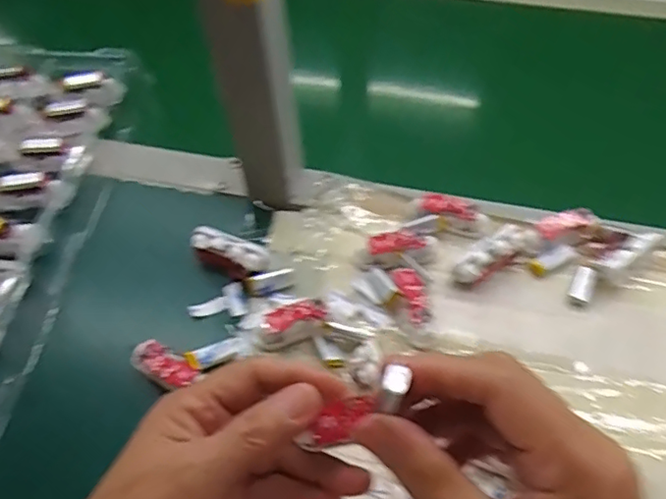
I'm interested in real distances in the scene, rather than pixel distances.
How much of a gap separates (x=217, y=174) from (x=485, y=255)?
0.235m

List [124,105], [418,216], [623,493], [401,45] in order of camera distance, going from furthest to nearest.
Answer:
[401,45], [124,105], [418,216], [623,493]

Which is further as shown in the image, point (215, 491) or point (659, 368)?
point (659, 368)

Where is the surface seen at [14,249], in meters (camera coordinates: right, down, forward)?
(-0.237, 0.000, 0.422)

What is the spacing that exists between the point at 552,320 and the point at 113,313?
32.8 centimetres

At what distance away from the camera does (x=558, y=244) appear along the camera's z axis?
42.3cm

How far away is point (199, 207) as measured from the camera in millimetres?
490

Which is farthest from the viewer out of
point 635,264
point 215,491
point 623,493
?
point 635,264

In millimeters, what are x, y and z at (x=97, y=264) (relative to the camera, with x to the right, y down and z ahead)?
(-188, 12, 452)

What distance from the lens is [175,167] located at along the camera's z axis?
19.43 inches

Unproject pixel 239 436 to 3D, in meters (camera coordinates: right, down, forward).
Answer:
(-0.038, 0.076, 0.231)

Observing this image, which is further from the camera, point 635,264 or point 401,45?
point 401,45

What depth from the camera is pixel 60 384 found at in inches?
15.74

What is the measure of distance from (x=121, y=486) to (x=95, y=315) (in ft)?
0.760

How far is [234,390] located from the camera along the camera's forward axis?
25.8 cm

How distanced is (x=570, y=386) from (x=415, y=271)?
12.6 centimetres

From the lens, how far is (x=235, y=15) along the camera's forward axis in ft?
1.111

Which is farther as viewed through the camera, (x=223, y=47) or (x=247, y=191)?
(x=247, y=191)

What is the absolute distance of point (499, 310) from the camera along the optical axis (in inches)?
16.09

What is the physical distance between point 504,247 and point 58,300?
33.2 cm

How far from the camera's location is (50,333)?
40.9 centimetres

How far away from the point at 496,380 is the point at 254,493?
137 mm

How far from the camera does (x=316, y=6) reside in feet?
2.356
